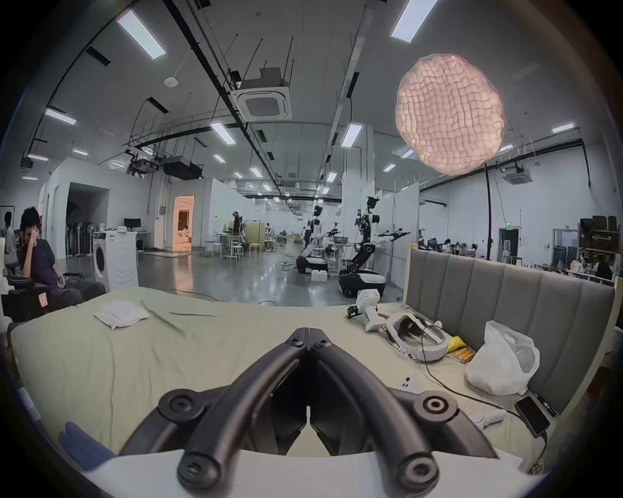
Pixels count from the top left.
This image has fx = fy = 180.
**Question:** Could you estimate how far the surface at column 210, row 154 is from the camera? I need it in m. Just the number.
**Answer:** 6.131

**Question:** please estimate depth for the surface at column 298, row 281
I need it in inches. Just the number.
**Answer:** 133.7

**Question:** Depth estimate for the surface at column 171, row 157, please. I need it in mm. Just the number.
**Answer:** 4755

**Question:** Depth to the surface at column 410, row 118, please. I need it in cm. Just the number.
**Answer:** 97.0

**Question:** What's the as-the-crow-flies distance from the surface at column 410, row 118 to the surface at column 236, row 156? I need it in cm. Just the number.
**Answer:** 737.3

